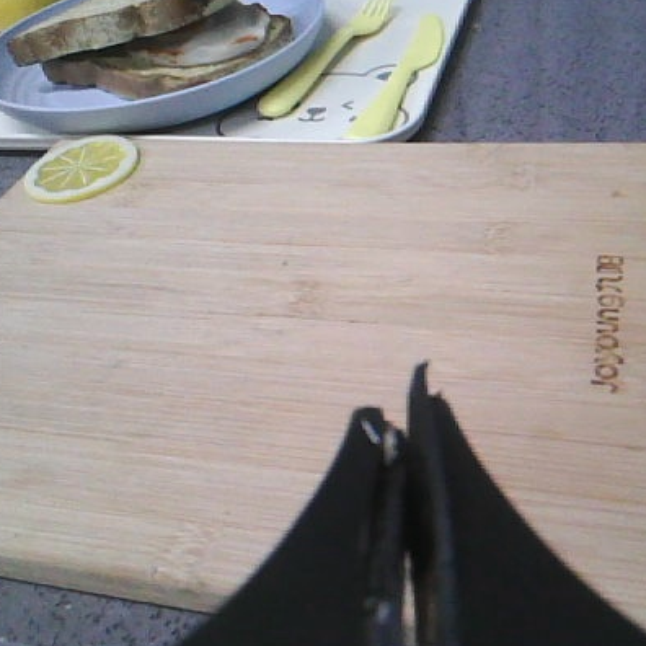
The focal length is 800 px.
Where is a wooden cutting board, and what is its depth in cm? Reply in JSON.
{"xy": [116, 393], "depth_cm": 29.6}
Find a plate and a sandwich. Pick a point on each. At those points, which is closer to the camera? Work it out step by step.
Plate: at (22, 92), depth ≈ 52.0 cm
Sandwich: at (162, 31), depth ≈ 45.7 cm
Compare the depths: 45.7 < 52.0
Answer: sandwich
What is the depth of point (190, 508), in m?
0.253
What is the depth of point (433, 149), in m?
0.397
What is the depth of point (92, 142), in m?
0.442
